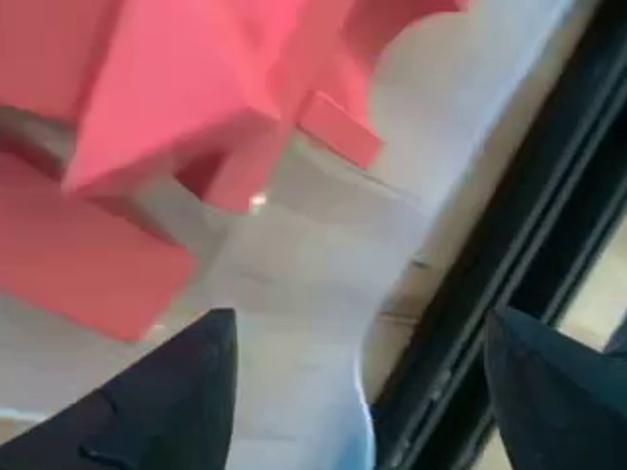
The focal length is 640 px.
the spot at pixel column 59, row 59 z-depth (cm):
12
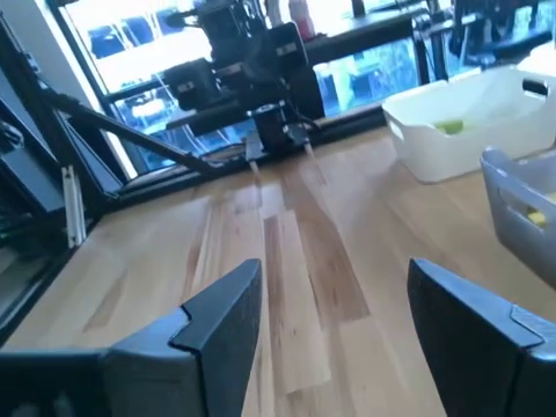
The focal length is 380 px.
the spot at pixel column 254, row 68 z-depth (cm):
48
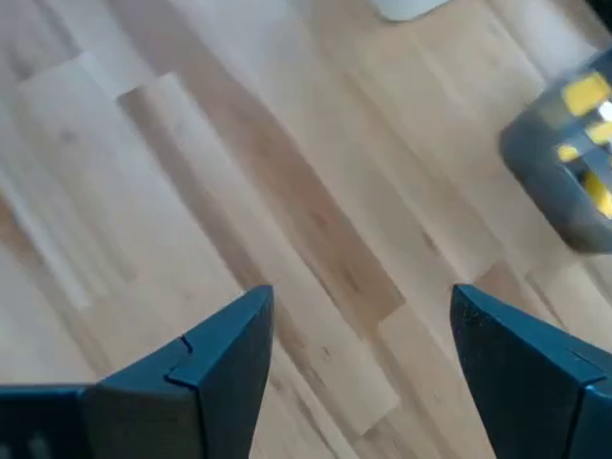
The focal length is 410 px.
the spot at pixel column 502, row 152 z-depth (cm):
32
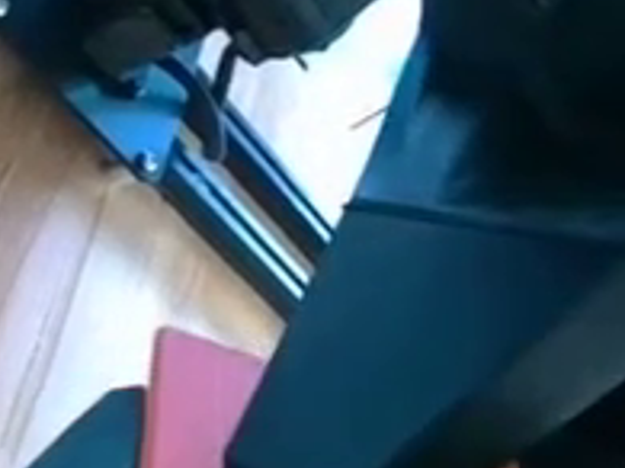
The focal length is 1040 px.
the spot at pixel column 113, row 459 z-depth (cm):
8
